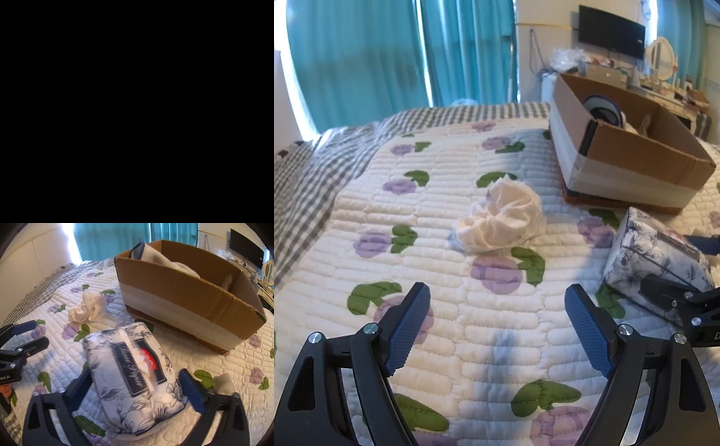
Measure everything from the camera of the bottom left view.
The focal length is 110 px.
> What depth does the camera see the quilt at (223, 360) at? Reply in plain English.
The camera sees the quilt at (223, 360) at a depth of 135 mm.
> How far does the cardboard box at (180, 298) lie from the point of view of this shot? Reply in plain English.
In camera coordinates, the cardboard box at (180, 298) has a depth of 106 mm.
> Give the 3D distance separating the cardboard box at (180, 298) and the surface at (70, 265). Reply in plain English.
The vector from the cardboard box at (180, 298) to the surface at (70, 265) has a length of 950 mm.
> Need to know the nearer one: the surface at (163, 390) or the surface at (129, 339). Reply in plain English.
Of the surface at (163, 390) and the surface at (129, 339), the shallower in depth is the surface at (163, 390).
